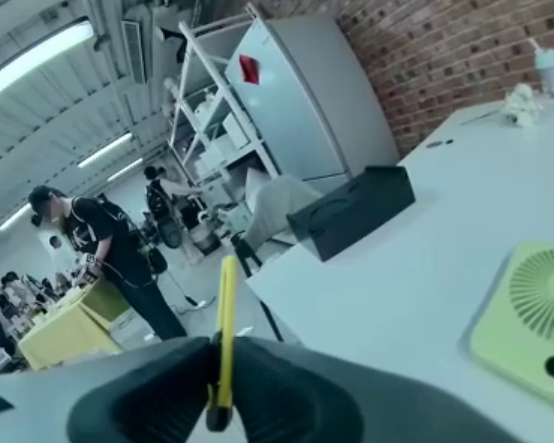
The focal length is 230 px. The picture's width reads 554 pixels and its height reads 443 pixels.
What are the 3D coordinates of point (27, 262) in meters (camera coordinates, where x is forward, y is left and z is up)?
(2.654, 4.644, -0.797)

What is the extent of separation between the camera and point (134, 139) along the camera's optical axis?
3.553 meters

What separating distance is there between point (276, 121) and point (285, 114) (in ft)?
0.345

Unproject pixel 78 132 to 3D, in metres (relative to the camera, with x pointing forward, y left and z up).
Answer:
(2.706, 3.192, 1.543)

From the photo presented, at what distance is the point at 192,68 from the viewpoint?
1578 mm

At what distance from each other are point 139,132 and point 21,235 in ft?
10.363

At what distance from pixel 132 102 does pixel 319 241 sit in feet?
14.094

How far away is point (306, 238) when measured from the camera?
1.567 ft

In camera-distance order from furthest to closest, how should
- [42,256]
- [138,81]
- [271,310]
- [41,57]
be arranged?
[42,256] → [138,81] → [41,57] → [271,310]

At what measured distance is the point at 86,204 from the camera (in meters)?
1.124

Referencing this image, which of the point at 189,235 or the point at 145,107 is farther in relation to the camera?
the point at 145,107

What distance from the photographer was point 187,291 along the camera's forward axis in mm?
2372

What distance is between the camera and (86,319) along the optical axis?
94.0 cm

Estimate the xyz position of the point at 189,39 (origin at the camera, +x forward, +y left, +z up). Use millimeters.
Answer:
(1216, 526, 1244)

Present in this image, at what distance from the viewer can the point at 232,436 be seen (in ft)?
2.788

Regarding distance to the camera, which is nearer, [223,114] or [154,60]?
[223,114]

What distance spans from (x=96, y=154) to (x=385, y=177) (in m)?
4.430

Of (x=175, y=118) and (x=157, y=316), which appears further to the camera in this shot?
(x=175, y=118)

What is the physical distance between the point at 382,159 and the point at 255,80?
0.841 metres

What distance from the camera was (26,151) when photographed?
1.906 meters

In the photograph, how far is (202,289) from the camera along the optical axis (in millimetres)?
2256

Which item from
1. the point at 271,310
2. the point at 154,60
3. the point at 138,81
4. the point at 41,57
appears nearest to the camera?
the point at 271,310

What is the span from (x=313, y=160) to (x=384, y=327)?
3.530ft
